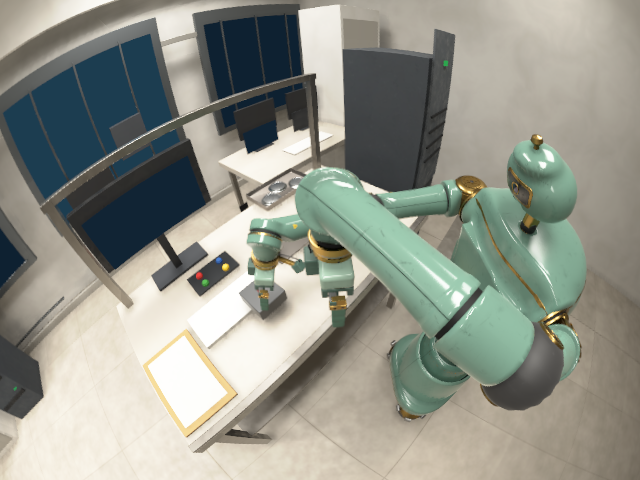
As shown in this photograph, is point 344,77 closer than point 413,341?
No

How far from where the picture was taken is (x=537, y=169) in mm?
286

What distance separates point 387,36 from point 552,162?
8.489ft

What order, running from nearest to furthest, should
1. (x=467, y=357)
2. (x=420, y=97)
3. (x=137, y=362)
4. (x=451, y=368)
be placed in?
(x=467, y=357), (x=451, y=368), (x=420, y=97), (x=137, y=362)

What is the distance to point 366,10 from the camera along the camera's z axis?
1565mm

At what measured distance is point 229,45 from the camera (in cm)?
184.9

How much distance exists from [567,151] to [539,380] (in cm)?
252.0

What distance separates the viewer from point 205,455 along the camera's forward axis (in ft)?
3.387

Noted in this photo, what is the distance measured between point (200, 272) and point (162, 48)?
7.265ft

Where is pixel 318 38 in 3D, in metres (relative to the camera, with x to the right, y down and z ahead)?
(-0.013, -1.687, 1.691)

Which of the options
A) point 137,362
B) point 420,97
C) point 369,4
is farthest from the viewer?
point 369,4

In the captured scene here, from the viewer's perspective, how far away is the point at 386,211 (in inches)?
10.12

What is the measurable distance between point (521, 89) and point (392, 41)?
1.327 m

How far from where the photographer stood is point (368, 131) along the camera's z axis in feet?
4.535

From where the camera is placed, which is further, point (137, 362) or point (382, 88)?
point (137, 362)

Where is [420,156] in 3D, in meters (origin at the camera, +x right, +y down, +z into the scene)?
(0.554, -0.460, 1.291)

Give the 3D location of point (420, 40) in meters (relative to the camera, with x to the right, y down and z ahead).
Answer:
(0.951, -1.888, 1.785)

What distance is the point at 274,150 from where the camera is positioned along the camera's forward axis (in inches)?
73.91

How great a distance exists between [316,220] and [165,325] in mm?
807

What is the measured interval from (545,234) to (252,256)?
26.07 inches

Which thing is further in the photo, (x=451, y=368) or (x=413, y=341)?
(x=413, y=341)

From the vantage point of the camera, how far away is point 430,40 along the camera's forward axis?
5.654ft

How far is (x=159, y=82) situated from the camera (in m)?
1.582
